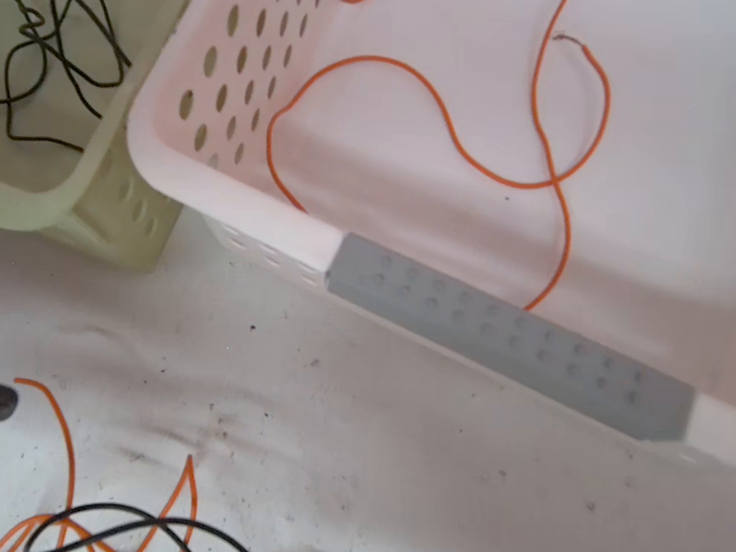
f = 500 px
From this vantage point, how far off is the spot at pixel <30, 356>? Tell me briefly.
The depth is 18.0 cm.
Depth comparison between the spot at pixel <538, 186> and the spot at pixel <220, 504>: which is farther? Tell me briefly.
The more distant is the spot at pixel <538, 186>.
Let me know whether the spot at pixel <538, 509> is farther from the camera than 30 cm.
No
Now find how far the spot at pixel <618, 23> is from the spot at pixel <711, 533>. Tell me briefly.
Close to 19.1 cm.
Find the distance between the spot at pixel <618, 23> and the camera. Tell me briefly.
Roughly 24.6 cm from the viewpoint.
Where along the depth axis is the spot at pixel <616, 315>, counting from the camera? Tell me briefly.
Depth: 20.8 cm.
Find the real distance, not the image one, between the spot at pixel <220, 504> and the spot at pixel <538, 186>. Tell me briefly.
Roughly 17.0 cm.
